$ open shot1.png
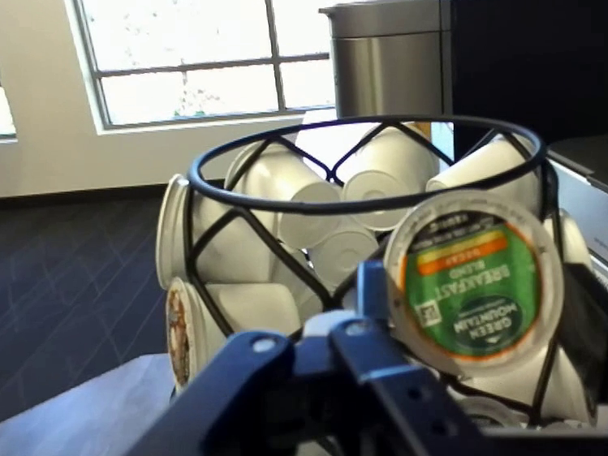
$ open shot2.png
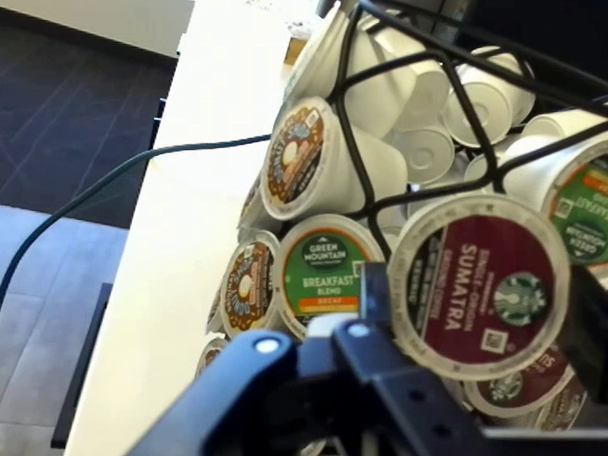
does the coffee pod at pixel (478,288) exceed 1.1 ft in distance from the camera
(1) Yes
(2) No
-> 2
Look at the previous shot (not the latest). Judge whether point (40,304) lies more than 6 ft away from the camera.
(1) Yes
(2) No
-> 1
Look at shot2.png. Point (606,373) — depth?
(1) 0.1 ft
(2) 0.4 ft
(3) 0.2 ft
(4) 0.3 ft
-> 2
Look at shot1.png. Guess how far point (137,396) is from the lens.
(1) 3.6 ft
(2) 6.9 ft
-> 2
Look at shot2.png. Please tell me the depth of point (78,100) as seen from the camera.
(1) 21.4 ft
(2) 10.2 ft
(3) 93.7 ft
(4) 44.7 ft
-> 2
